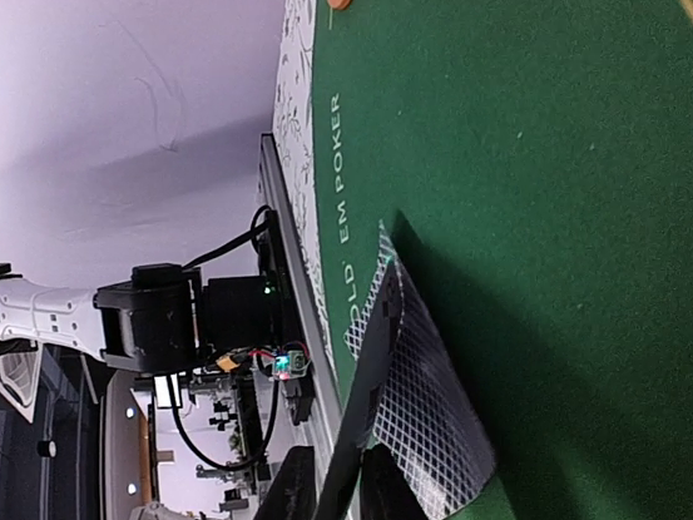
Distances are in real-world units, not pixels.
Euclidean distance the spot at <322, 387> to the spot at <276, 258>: 14.0 centimeters.
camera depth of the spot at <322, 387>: 26.1 centimeters.
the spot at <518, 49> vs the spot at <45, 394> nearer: The spot at <518, 49>.
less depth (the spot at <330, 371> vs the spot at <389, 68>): The spot at <389, 68>.
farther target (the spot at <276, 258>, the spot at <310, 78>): The spot at <276, 258>.
